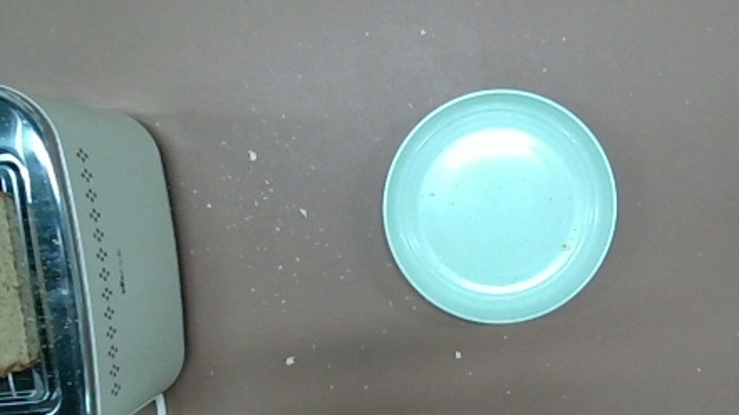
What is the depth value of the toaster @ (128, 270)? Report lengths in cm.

About 46.4 cm.

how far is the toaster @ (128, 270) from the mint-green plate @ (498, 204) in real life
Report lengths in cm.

About 30.0 cm.

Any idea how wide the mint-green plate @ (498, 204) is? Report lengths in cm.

About 20.1 cm.

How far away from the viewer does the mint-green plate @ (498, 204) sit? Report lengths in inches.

About 22.4 in.

